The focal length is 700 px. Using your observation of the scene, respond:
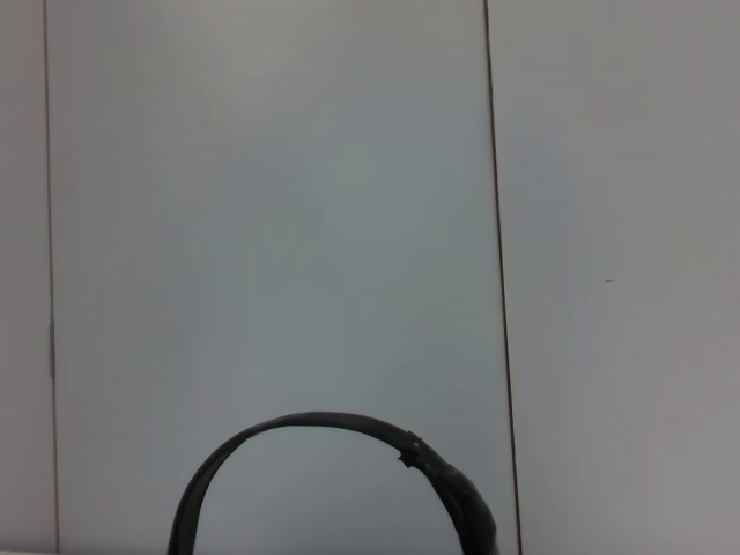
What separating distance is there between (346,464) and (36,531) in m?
0.30

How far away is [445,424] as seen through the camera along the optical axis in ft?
1.75

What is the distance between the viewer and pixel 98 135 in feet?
2.02

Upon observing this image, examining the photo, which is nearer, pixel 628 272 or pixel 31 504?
pixel 628 272

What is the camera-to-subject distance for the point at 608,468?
50.5cm

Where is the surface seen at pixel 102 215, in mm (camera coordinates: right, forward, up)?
(-239, 613, 55)

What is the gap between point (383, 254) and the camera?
55.1cm

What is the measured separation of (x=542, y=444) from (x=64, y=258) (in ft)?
1.42

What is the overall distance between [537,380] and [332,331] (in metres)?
0.16

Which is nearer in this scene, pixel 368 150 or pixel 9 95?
pixel 368 150

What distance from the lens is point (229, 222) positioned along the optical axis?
58.4cm

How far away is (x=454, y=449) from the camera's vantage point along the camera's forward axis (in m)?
0.53

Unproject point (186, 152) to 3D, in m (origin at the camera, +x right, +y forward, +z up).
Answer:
(-0.162, 0.594, 0.108)

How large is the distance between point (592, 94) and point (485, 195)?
0.348 ft

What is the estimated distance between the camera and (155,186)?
0.60m

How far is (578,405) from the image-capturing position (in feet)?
1.68

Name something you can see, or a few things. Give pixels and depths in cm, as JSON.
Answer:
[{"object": "arch", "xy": [337, 445], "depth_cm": 55.6}]
